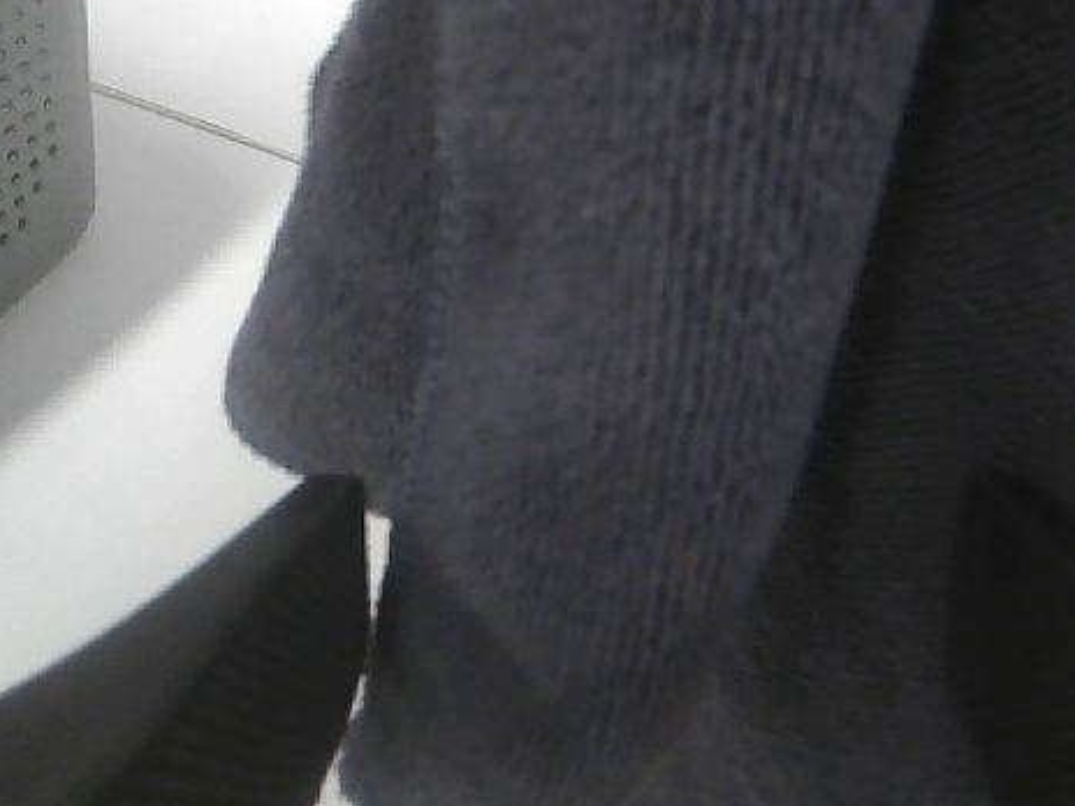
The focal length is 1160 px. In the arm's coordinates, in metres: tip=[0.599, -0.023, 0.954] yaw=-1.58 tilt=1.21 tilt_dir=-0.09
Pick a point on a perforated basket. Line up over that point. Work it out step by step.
Perforated basket: at (3, 47)
Spot straight below the gripper: (662, 557)
Gap right in the image: about -0.179 m
Gap up in the image: about 0.262 m
Image right, in the arm's axes = (cos(yaw), sin(yaw)) = (cos(-1.58), sin(-1.58)) = (-0.009, -1.000)
Image up, in the arm's axes = (-sin(yaw), cos(yaw)) = (1.000, -0.009)
Move = gap right * image right + gap up * image up = -0.179 * (-0.009, -1.000) + 0.262 * (1.000, -0.009) = (0.264, 0.177) m
New position = tip + move = (0.599, -0.023) + (0.264, 0.177) = (0.863, 0.154) m
Distance to move = sqrt(0.264^2 + 0.177^2) = 0.318 m
Lined up before the move (within 0.02 m)? 0.318 >= 0.02, so no
